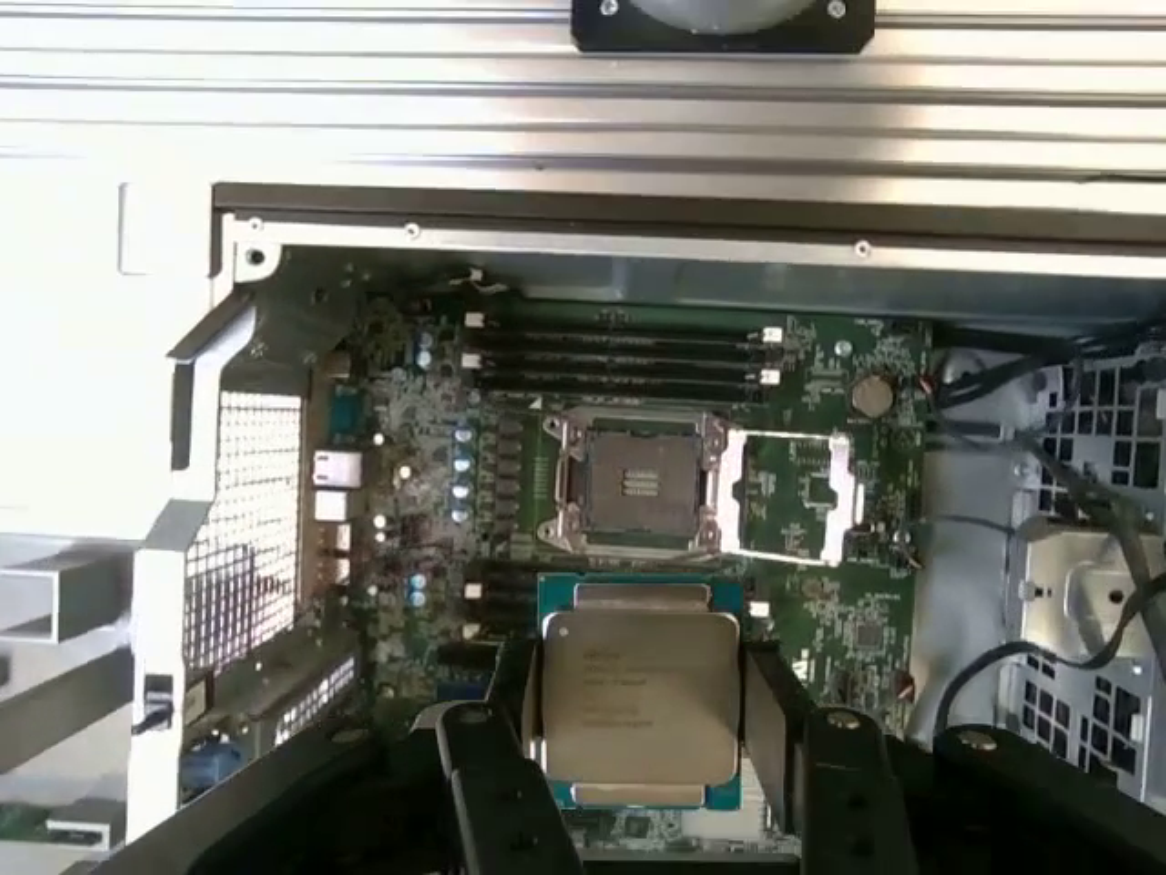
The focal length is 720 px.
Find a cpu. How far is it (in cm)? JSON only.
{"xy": [642, 700], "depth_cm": 15.7}
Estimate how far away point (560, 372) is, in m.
0.371
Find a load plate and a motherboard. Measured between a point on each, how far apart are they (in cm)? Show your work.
Load plate: pixel (795, 502), depth ≈ 37.0 cm
Motherboard: pixel (820, 602), depth ≈ 37.2 cm
Difference in the image plane ≈ 5.4 cm
Depth difference = 37.2 − 37.0 = 0.2 cm
Distance = √(difference in the image plane² + depth difference²) = √(5.4² + 0.2²) = 5.4 cm
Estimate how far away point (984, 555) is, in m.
0.382
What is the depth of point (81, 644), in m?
0.407
